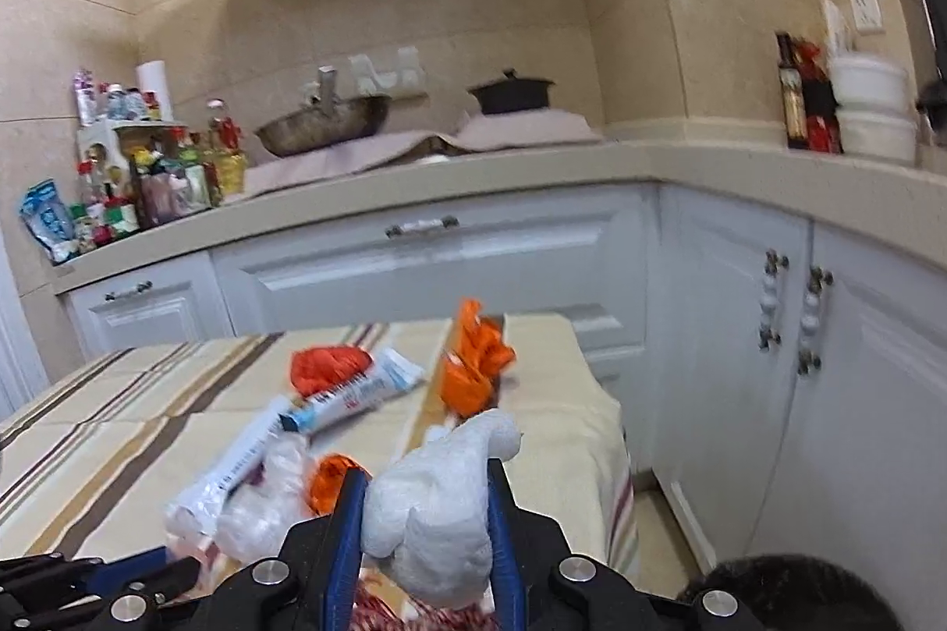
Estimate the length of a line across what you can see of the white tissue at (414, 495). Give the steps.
Actual span ~ 2.9 cm
Endpoints: (369, 485), (487, 513)
Apparent span = sqrt((487 - 369)**2 + (513 - 485)**2) = 121 px
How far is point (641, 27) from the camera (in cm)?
76.2
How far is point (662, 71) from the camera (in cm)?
74.5
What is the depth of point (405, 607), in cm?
20.6
